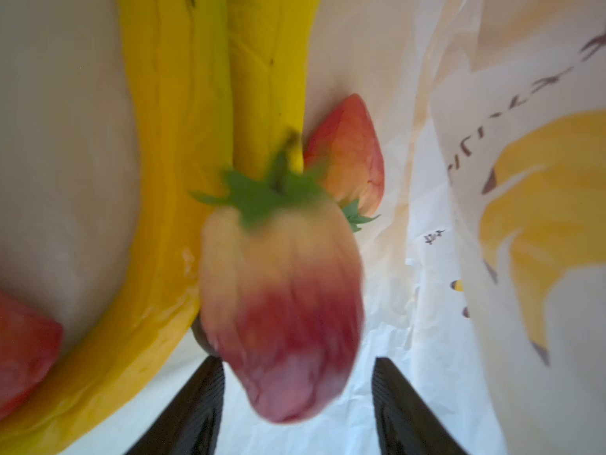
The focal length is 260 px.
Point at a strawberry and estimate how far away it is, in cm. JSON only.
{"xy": [273, 340], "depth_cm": 6.7}
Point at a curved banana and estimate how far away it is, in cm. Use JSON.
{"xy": [173, 23], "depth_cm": 6.8}
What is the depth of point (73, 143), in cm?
8.1
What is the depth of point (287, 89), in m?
0.093
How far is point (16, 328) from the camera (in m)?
0.071
